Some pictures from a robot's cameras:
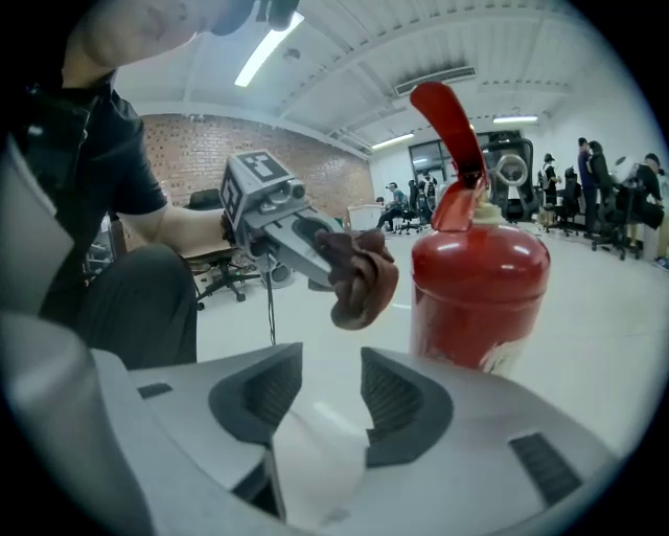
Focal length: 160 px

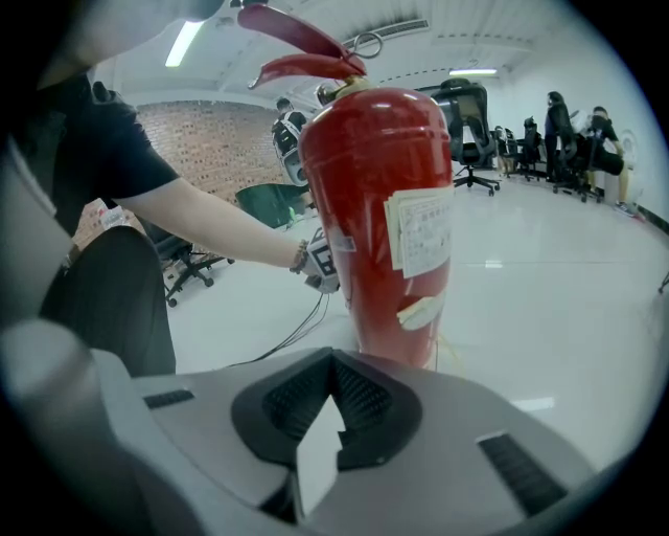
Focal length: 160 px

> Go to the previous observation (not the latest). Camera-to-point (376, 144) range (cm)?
About 375.9 cm
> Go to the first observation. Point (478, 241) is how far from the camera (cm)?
About 8.2 cm
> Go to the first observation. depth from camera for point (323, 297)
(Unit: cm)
About 97.5 cm
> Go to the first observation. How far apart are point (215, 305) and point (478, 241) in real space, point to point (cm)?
About 150.9 cm
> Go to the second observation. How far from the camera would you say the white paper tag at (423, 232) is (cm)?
About 9.7 cm
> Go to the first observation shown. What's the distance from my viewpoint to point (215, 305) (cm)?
About 109.0 cm
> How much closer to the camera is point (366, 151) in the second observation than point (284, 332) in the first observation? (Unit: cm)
60.2 cm
